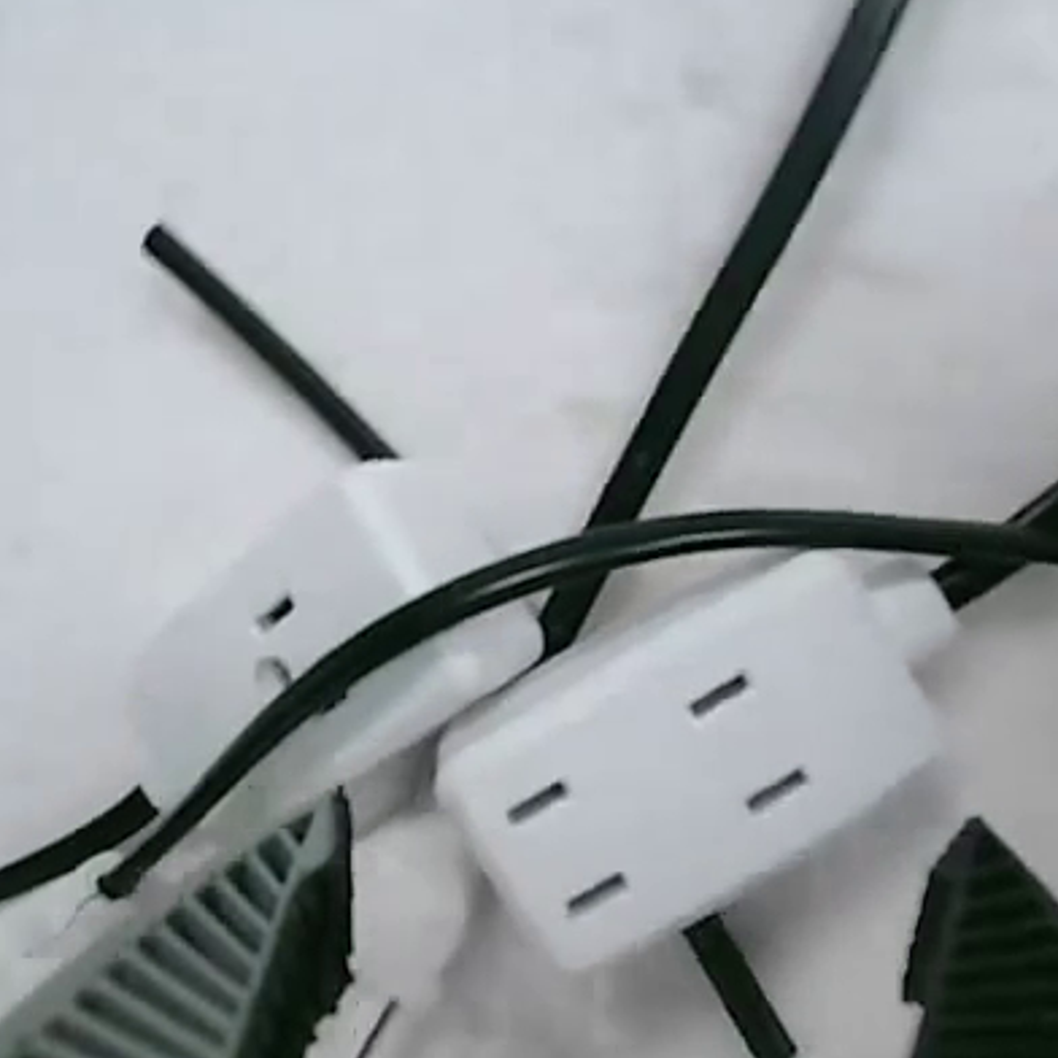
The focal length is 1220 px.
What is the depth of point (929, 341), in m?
0.147
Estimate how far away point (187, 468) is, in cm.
18.5
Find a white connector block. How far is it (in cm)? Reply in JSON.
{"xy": [387, 533], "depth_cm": 15.2}
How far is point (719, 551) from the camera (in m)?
0.156
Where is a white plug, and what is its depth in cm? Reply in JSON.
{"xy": [681, 754], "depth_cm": 13.7}
